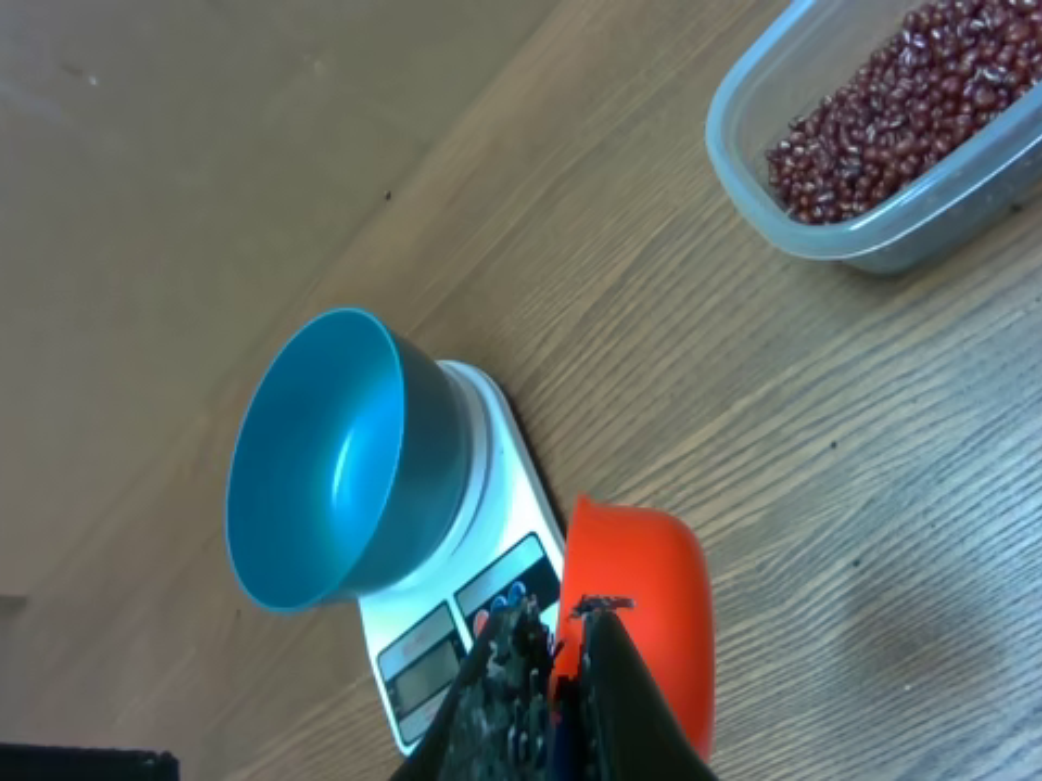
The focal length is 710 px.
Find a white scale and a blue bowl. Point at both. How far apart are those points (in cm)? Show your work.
White scale: pixel (491, 562), depth ≈ 38.6 cm
Blue bowl: pixel (348, 467), depth ≈ 45.8 cm
Gap across the image ≈ 11.1 cm
Depth gap = 45.8 - 38.6 = 7.2 cm
Distance = √(gap across the image² + depth gap²) = √(11.1² + 7.2²) = 13.2 cm
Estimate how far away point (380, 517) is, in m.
0.33
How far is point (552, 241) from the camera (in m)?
0.46
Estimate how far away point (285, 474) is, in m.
0.45
